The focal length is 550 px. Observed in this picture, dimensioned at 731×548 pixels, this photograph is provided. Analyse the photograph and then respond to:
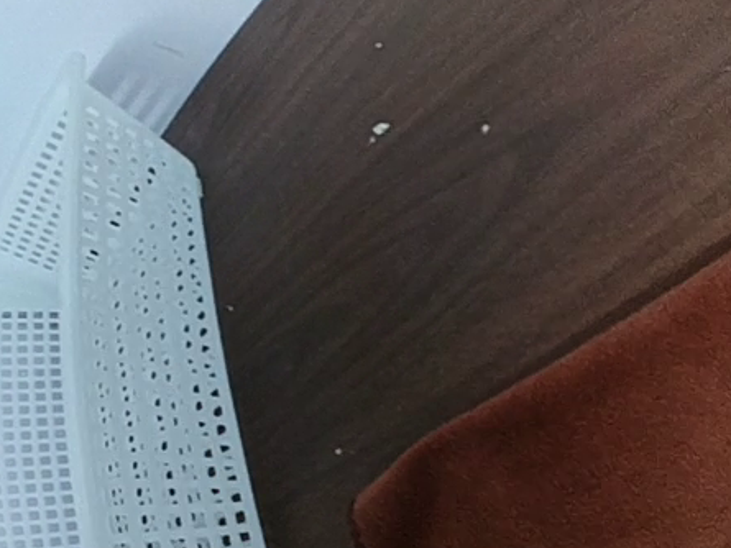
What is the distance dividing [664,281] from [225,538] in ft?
0.662

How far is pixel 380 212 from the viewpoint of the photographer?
0.770ft

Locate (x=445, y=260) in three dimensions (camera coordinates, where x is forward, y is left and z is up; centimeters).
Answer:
(20.7, -3.0, 0.5)

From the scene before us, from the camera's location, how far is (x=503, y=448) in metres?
0.170

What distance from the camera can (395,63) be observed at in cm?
24.6

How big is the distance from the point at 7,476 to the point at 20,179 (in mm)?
216

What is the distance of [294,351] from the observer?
10.01 inches

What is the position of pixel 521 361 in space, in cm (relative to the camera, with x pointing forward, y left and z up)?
(17.9, -5.2, -2.9)

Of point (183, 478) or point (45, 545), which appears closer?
point (183, 478)

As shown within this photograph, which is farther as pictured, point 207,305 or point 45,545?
point 45,545

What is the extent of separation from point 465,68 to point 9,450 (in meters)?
0.395

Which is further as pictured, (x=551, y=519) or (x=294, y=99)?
(x=294, y=99)

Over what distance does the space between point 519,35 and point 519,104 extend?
0.032 metres

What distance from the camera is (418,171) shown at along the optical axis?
0.736ft

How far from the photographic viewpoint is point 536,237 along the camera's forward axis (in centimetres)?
18.3

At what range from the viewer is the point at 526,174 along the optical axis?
19.0 cm

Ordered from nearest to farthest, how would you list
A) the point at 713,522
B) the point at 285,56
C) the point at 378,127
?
the point at 713,522 → the point at 378,127 → the point at 285,56

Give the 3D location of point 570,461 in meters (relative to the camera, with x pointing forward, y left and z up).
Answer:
(0.154, -0.063, -0.056)

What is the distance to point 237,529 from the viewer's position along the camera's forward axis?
0.731 feet

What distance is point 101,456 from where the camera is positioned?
0.554ft

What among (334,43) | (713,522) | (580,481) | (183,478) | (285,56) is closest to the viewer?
(713,522)

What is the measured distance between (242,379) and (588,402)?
0.181 meters

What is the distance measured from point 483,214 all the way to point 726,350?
9.9cm
